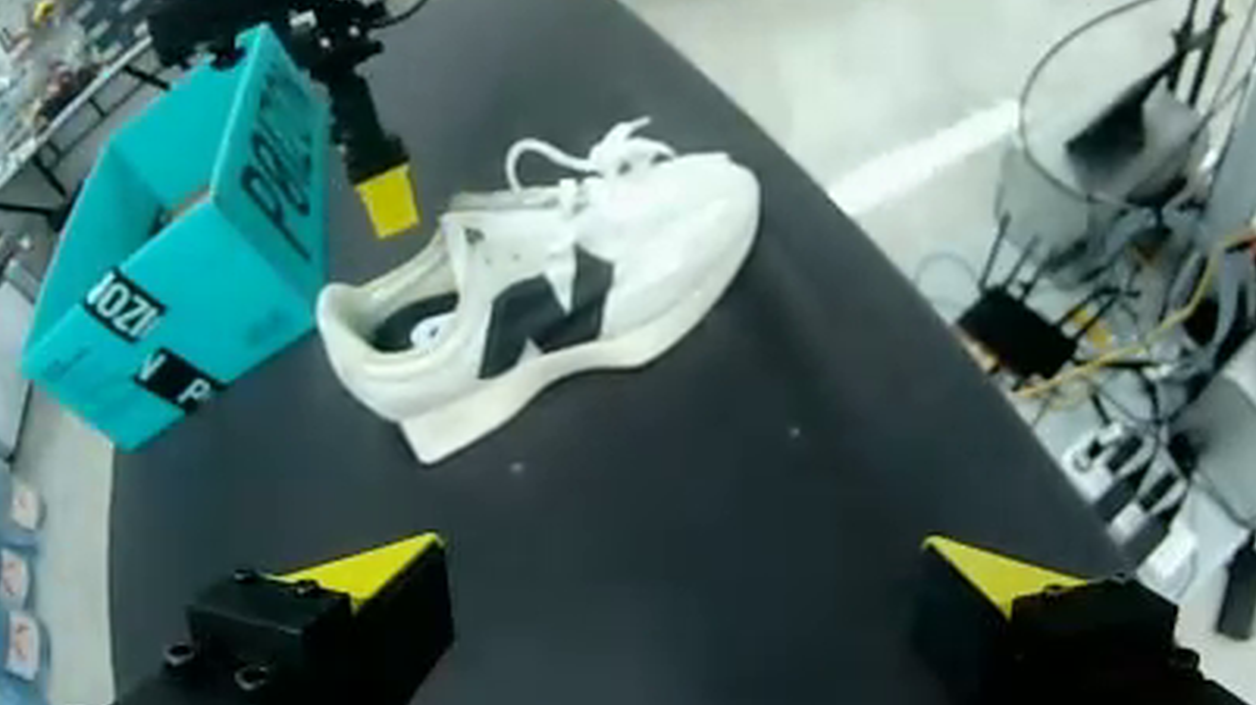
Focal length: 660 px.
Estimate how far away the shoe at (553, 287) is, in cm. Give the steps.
Actual size ≈ 13.0 cm
Edge pixels: (484, 195), (614, 368)
Size in the image = sqrt((614 - 484)^2 + (368 - 195)^2) = 216 px
Depth = focal length * actual size / size in the image = 660 * 13.0 / 216 = 39.7 cm
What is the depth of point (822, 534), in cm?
32.2
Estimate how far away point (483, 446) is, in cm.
39.7
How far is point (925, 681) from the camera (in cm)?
26.4
